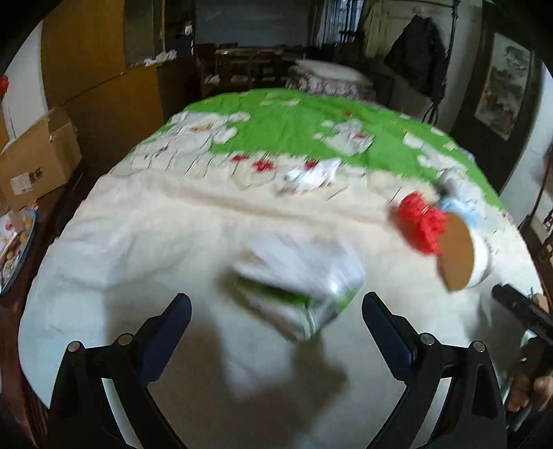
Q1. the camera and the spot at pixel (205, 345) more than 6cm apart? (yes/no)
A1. Yes.

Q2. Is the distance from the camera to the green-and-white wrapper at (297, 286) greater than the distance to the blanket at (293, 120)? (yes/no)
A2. No.

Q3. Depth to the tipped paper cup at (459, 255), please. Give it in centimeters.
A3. 15.8cm.

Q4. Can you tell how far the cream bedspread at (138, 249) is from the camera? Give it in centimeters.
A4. 17.2cm.

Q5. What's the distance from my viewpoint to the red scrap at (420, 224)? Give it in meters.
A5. 0.182m.

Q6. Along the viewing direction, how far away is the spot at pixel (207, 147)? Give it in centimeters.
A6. 29.3cm.

